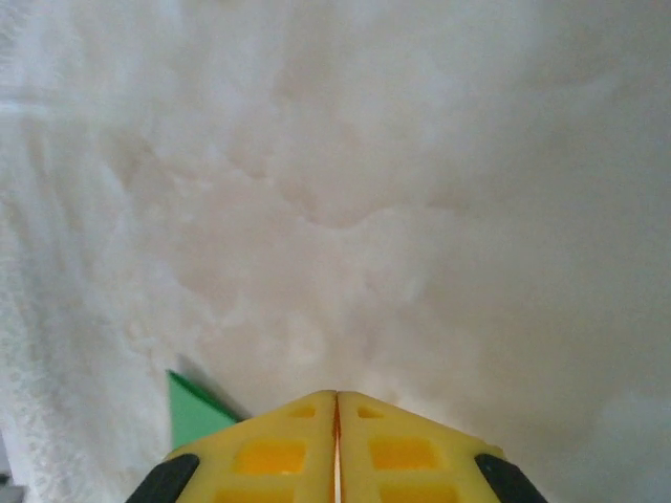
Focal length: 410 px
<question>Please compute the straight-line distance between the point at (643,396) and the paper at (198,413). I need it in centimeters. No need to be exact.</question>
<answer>15cm.</answer>
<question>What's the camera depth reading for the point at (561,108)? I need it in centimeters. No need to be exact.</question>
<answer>7cm.</answer>
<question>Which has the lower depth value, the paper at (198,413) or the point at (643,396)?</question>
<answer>The point at (643,396).</answer>
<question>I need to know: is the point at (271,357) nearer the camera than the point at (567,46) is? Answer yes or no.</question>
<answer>No.</answer>
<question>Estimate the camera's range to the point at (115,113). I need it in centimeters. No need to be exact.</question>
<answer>17cm.</answer>
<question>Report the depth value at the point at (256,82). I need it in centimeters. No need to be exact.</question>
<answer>11cm.</answer>
